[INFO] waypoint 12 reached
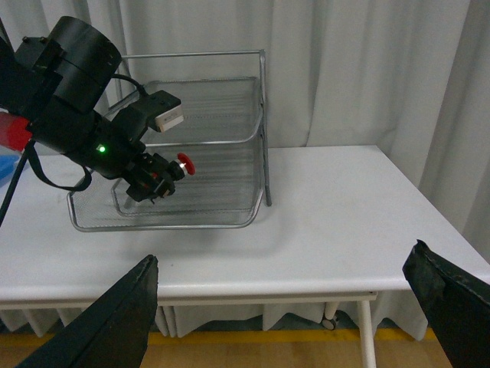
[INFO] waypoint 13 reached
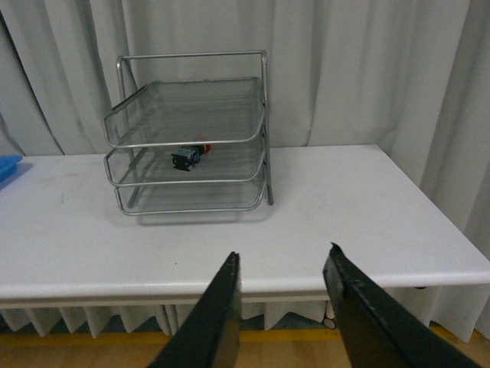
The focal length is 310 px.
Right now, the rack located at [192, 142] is 40 centimetres from the gripper tips.
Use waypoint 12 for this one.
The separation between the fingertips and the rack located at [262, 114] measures 42 centimetres.
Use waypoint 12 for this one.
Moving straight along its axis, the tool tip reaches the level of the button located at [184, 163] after 30 centimetres.
